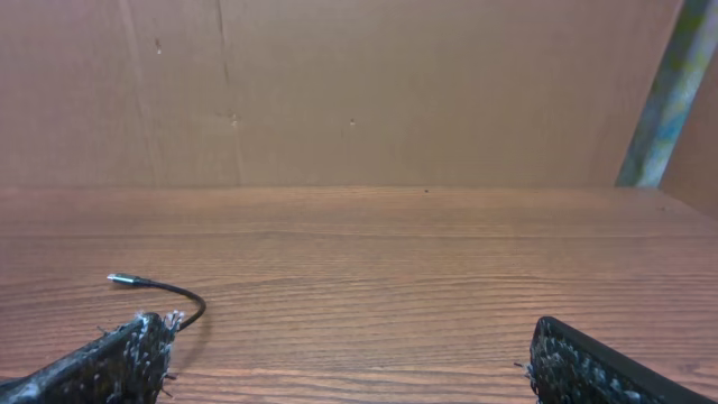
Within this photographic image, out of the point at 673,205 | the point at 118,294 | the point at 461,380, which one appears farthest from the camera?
the point at 673,205

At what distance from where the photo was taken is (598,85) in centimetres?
56.8

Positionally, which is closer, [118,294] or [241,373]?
[241,373]

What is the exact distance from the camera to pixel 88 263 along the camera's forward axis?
43.0 centimetres

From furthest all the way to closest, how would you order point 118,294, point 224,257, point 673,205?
point 673,205 → point 224,257 → point 118,294

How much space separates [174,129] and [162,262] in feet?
0.849

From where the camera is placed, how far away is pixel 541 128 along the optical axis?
1.956 feet

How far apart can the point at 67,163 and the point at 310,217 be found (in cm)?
44.4

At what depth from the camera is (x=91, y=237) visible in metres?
0.482

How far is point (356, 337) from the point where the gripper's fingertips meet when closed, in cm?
25.1

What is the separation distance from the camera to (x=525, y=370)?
0.297 meters

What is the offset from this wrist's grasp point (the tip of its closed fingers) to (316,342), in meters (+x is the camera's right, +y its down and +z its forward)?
(-0.034, 0.092, 0.229)

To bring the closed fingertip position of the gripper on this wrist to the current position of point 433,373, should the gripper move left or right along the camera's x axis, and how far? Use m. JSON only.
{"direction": "right", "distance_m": 0.064}

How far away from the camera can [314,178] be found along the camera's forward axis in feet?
2.072

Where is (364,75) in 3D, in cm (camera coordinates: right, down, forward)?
(1.3, -19.2, 56.3)

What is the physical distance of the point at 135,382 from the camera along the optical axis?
0.080 m

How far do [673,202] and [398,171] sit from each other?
0.442 meters

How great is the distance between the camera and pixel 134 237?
0.482m

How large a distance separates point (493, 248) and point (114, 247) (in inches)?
18.88

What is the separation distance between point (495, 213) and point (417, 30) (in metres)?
0.294

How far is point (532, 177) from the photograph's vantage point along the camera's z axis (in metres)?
0.632

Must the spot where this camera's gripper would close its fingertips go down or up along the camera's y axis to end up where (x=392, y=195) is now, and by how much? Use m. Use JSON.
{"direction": "up", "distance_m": 0.042}

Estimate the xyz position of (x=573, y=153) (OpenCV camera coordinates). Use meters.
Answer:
(0.370, -0.080, 0.614)

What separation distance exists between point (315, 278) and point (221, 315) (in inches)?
4.07

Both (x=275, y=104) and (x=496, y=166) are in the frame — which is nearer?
(x=275, y=104)

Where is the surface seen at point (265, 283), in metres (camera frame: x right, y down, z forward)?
(-0.099, 0.091, 0.398)
